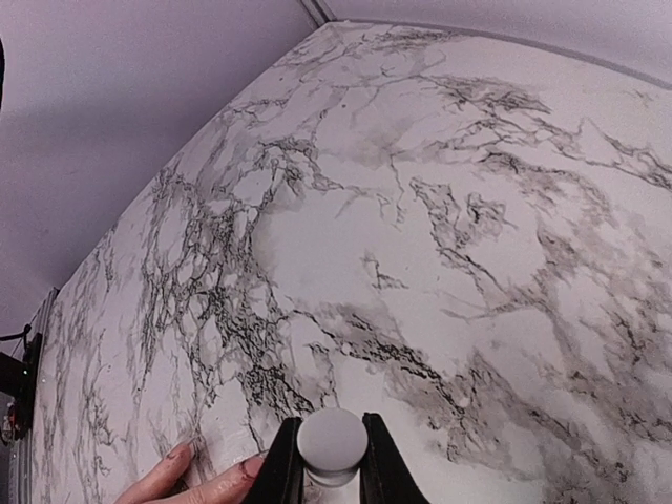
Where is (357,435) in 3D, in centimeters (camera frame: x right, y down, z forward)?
(0.7, 4.2, 7.5)

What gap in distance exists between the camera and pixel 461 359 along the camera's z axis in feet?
0.473

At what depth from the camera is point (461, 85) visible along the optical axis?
24.3cm

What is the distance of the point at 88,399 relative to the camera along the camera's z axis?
0.293 meters

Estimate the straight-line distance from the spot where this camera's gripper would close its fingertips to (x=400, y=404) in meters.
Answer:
0.065

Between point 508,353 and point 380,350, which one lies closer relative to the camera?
point 508,353

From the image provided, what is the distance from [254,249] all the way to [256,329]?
0.068 m

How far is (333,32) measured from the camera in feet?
1.497

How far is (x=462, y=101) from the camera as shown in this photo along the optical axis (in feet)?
0.760

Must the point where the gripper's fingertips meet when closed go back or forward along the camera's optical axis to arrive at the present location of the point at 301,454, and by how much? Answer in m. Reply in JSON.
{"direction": "back", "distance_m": 0.022}

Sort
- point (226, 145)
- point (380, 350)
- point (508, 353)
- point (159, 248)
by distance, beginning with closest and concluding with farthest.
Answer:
point (508, 353), point (380, 350), point (159, 248), point (226, 145)

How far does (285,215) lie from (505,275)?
0.542 ft

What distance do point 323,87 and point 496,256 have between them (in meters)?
0.279

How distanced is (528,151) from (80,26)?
60.3 centimetres

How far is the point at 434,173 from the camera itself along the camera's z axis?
21.1cm

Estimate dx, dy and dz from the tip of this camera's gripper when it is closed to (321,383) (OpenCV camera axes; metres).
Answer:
(-0.004, 0.016, 0.081)

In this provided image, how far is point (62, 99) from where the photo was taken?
1.420 ft

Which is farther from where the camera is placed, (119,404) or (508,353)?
(119,404)

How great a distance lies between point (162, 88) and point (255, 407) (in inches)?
20.47

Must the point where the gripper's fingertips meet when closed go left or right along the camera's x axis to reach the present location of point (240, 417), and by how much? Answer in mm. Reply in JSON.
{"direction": "left", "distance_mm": 50}

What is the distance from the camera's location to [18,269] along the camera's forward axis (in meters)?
0.528

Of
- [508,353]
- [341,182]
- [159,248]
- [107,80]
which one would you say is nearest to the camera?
[508,353]

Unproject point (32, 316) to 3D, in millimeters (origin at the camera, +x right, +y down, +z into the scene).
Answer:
(-632, 144, 588)

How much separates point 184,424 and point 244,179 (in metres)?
0.224

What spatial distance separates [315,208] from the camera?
25.3cm

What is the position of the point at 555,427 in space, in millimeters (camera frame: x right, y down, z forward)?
(87, 68, 107)
